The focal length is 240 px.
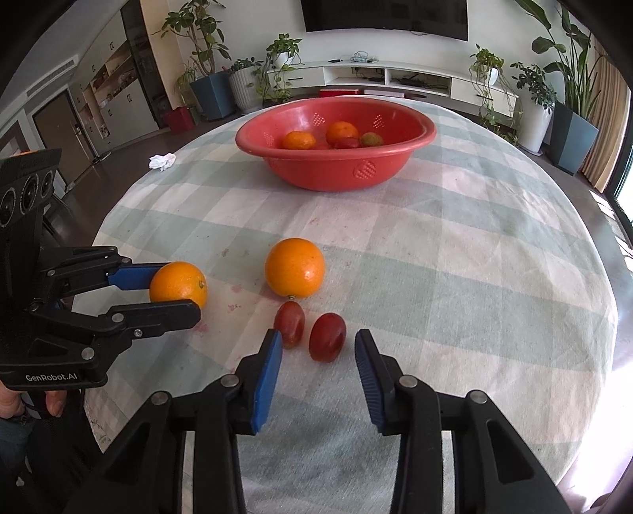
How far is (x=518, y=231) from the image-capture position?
0.537 feet

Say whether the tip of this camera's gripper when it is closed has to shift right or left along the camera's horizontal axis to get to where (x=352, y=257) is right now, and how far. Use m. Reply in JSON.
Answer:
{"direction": "right", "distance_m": 0.024}

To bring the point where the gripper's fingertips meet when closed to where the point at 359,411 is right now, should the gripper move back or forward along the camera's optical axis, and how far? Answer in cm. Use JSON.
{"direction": "back", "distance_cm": 1.9}

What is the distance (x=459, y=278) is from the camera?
147mm

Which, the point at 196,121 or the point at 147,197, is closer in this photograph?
the point at 147,197

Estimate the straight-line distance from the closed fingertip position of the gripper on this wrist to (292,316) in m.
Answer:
0.02

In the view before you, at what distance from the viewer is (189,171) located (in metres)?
0.29

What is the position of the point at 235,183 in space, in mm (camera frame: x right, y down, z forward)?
(-93, -104, 251)

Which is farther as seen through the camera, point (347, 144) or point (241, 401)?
point (347, 144)

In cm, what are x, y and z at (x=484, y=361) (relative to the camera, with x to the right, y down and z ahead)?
(9.9, 5.2, 11.2)

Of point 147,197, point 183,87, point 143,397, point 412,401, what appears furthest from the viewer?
point 183,87

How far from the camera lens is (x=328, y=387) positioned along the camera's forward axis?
12.0cm

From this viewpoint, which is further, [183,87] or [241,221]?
[183,87]

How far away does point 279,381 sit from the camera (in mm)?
125

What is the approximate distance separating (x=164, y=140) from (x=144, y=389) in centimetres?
305.6

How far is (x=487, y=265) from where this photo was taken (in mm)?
149

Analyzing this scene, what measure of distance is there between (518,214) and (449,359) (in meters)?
0.18

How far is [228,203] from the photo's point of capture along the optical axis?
0.23 m

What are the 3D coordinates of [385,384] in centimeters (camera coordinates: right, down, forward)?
(2.4, 3.9, 7.8)

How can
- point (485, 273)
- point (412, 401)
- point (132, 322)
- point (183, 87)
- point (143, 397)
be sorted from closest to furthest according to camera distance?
point (412, 401) < point (132, 322) < point (143, 397) < point (485, 273) < point (183, 87)

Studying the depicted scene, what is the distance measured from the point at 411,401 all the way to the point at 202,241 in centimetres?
20.3

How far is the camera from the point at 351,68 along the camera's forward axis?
5.001 ft

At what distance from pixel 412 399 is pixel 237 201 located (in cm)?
22.8

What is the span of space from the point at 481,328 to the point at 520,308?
4.0 centimetres

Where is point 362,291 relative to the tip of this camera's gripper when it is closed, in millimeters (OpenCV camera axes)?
(27, -26, 24)

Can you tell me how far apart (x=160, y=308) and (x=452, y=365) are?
16.4cm

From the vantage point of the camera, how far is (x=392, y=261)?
0.536 ft
